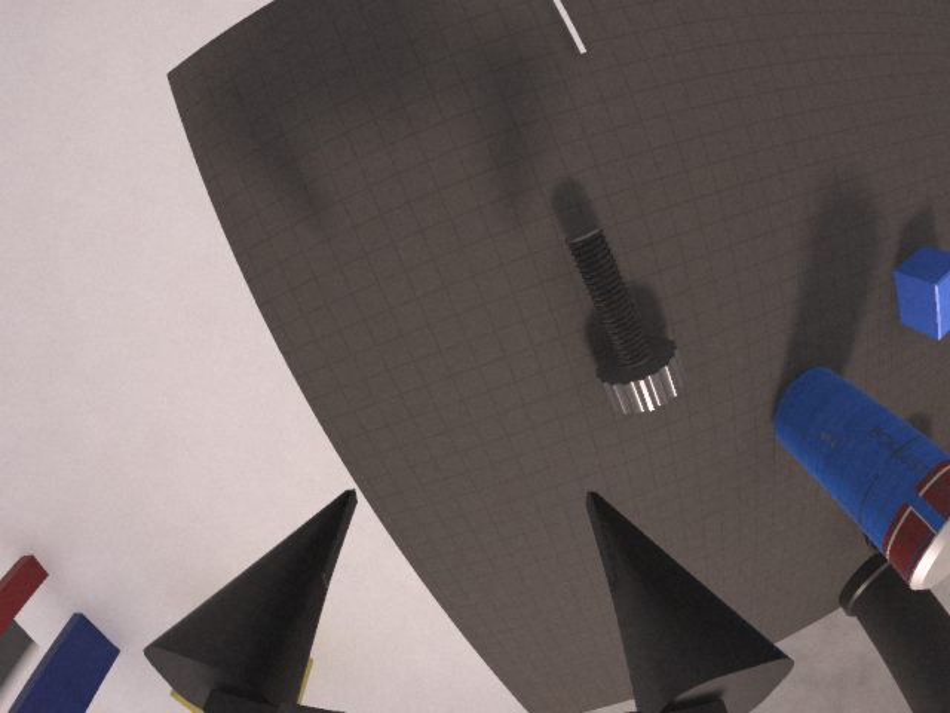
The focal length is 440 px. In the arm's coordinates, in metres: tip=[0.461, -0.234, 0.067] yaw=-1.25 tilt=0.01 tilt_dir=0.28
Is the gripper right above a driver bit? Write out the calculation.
Driver bit: at (569, 27)
Going straight down, the gripper lands at: (474, 374)
Offset right in the picture: about 0.040 m
Offset up in the picture: about 0.158 m
Picture right, in the arm's axes = (cos(yaw), sin(yaw)) = (cos(-1.25), sin(-1.25)) = (0.315, -0.949)
Picture up, in the arm's axes = (-sin(yaw), cos(yaw)) = (0.949, 0.315)
Move = offset right * picture right + offset up * picture up = 0.040 * (0.315, -0.949) + 0.158 * (0.949, 0.315) = (0.163, 0.012) m
Target = tip + move = (0.461, -0.234) + (0.163, 0.012) = (0.624, -0.222) m
Length of the move = sqrt(0.163^2 + 0.012^2) = 0.163 m
Lined up (within 0.02 m)? 0.163 >= 0.02, so no
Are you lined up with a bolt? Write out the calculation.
Bolt: at (637, 361)
Going straight down, the gripper lands at: (474, 374)
Offset right in the picture: about 0.069 m
Offset up in the picture: about 0.017 m
Picture right, in the arm's axes = (cos(yaw), sin(yaw)) = (cos(-1.25), sin(-1.25)) = (0.315, -0.949)
Picture up, in the arm's axes = (-sin(yaw), cos(yaw)) = (0.949, 0.315)
Move = offset right * picture right + offset up * picture up = 0.069 * (0.315, -0.949) + 0.017 * (0.949, 0.315) = (0.038, -0.060) m
Target = tip + move = (0.461, -0.234) + (0.038, -0.060) = (0.499, -0.294) m
Length of the move = sqrt(0.038^2 + (-0.060)^2) = 0.071 m
Lined up (within 0.02 m)? 0.071 >= 0.02, so no
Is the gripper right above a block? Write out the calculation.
Block: at (925, 291)
Going straight down, the gripper lands at: (474, 374)
Offset right in the picture: about 0.258 m
Offset up in the picture: about 0.060 m
Picture right, in the arm's axes = (cos(yaw), sin(yaw)) = (cos(-1.25), sin(-1.25)) = (0.315, -0.949)
Picture up, in the arm's axes = (-sin(yaw), cos(yaw)) = (0.949, 0.315)
Move = offset right * picture right + offset up * picture up = 0.258 * (0.315, -0.949) + 0.060 * (0.949, 0.315) = (0.138, -0.226) m
Target = tip + move = (0.461, -0.234) + (0.138, -0.226) = (0.599, -0.460) m
Length of the move = sqrt(0.138^2 + (-0.226)^2) = 0.265 m
Lined up (within 0.02 m)? 0.265 >= 0.02, so no
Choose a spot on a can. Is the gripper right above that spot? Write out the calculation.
Can: at (872, 470)
Going straight down, the gripper lands at: (474, 374)
Offset right in the picture: about 0.172 m
Offset up in the picture: about -0.011 m
Picture right, in the arm's axes = (cos(yaw), sin(yaw)) = (cos(-1.25), sin(-1.25)) = (0.315, -0.949)
Picture up, in the arm's axes = (-sin(yaw), cos(yaw)) = (0.949, 0.315)
Move = offset right * picture right + offset up * picture up = 0.172 * (0.315, -0.949) + (-0.011) * (0.949, 0.315) = (0.044, -0.167) m
Target = tip + move = (0.461, -0.234) + (0.044, -0.167) = (0.505, -0.401) m
Length of the move = sqrt(0.044^2 + (-0.167)^2) = 0.173 m
Lined up (within 0.02 m)? 0.173 >= 0.02, so no
